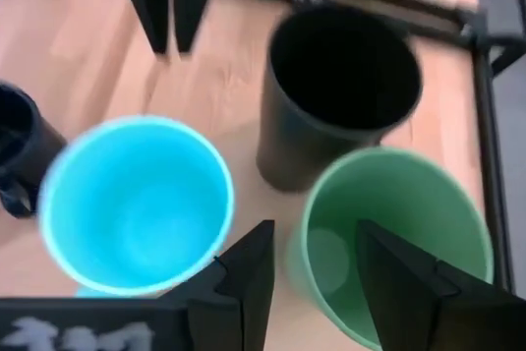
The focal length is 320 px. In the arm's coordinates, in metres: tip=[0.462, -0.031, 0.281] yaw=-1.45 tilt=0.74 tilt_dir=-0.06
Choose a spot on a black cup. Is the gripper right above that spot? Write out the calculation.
Black cup: at (342, 88)
Going straight down, the gripper lands at: (251, 278)
Error right in the image ≈ 0.035 m
Error up in the image ≈ 0.101 m
Image right, in the arm's axes = (cos(yaw), sin(yaw)) = (cos(-1.45), sin(-1.45)) = (0.121, -0.993)
Image up, in the arm's axes = (-sin(yaw), cos(yaw)) = (0.993, 0.121)
Move = error right * image right + error up * image up = 0.035 * (0.121, -0.993) + 0.101 * (0.993, 0.121) = (0.105, -0.023) m
Target = tip + move = (0.462, -0.031) + (0.105, -0.023) = (0.567, -0.054) m
Length of the move = sqrt(0.105^2 + (-0.023)^2) = 0.107 m
Lined up (within 0.02 m)? 0.107 >= 0.02, so no
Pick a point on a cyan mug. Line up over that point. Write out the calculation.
Cyan mug: at (137, 208)
Going straight down, the gripper lands at: (251, 278)
Error right in the image ≈ -0.095 m
Error up in the image ≈ 0.038 m
Image right, in the arm's axes = (cos(yaw), sin(yaw)) = (cos(-1.45), sin(-1.45)) = (0.121, -0.993)
Image up, in the arm's axes = (-sin(yaw), cos(yaw)) = (0.993, 0.121)
Move = error right * image right + error up * image up = -0.095 * (0.121, -0.993) + 0.038 * (0.993, 0.121) = (0.026, 0.099) m
Target = tip + move = (0.462, -0.031) + (0.026, 0.099) = (0.488, 0.068) m
Length of the move = sqrt(0.026^2 + 0.099^2) = 0.102 m
Lined up before the move (within 0.02 m)? 0.102 >= 0.02, so no
